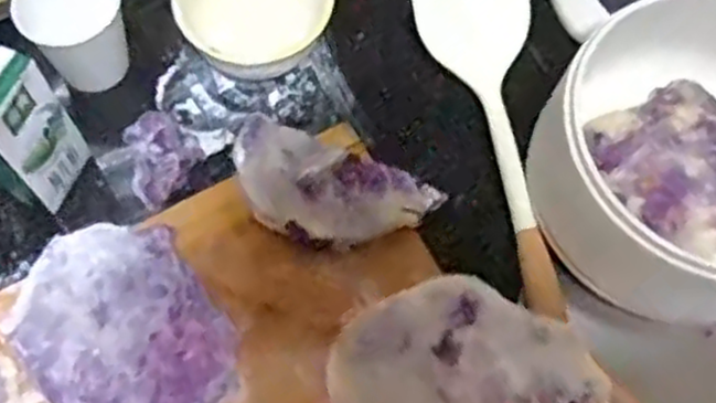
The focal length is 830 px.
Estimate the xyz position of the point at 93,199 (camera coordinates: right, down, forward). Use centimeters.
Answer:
(-20.1, -0.2, 62.2)

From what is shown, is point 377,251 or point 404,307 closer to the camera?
point 404,307

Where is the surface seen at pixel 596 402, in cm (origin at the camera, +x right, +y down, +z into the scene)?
(10.9, 9.2, 38.7)

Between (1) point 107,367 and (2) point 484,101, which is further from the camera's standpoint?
(2) point 484,101

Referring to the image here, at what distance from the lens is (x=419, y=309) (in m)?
0.441

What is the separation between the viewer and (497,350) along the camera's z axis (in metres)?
0.421

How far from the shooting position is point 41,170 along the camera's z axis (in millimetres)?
550

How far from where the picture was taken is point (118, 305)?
54.3 cm

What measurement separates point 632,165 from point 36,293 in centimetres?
41.6

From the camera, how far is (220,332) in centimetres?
54.0

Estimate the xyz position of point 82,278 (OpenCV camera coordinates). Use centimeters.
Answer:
(-18.6, 5.2, 55.2)

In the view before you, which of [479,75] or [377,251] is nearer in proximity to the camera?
[377,251]

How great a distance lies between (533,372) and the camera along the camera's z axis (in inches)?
16.11

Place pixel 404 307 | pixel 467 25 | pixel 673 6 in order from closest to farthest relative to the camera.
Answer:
pixel 404 307, pixel 673 6, pixel 467 25

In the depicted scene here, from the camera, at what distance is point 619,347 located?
0.603 metres

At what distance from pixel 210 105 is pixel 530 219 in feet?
0.834

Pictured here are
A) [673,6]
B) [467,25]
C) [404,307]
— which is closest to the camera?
[404,307]

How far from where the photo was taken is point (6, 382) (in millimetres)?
524

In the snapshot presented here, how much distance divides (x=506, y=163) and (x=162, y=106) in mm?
263

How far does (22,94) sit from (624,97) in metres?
0.436

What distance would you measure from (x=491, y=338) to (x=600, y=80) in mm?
302

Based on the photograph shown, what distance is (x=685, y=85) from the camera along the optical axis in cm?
61.7

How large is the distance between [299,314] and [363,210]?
8.3cm
